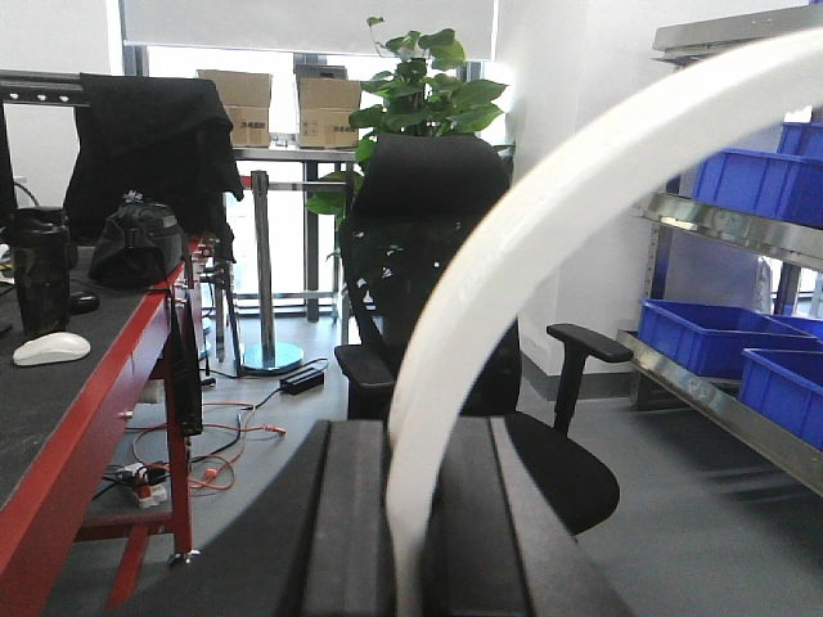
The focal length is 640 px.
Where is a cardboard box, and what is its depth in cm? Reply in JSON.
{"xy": [327, 99], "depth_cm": 255.9}
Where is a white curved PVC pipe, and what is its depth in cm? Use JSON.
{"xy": [741, 90], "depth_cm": 7.1}
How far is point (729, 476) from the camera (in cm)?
207.0
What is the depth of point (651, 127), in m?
0.07
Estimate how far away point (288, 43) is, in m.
2.87
